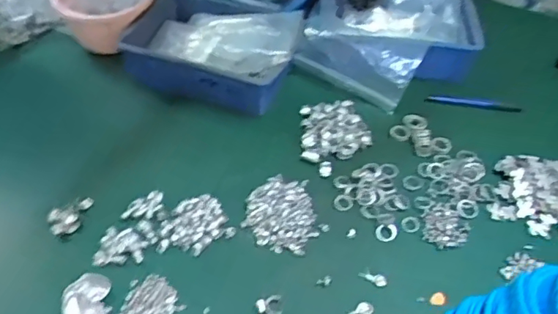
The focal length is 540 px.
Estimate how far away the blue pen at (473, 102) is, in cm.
82.6
